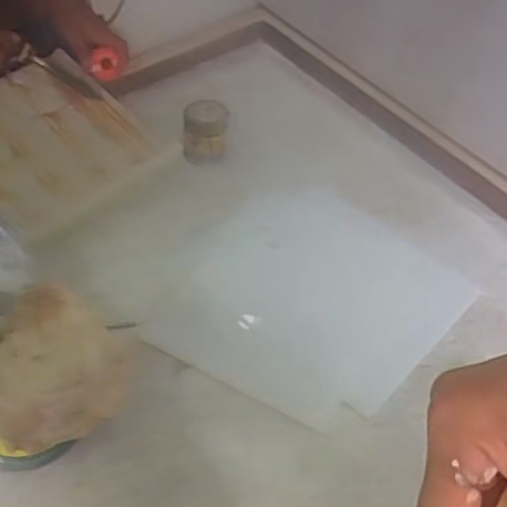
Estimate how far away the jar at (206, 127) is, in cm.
103.8
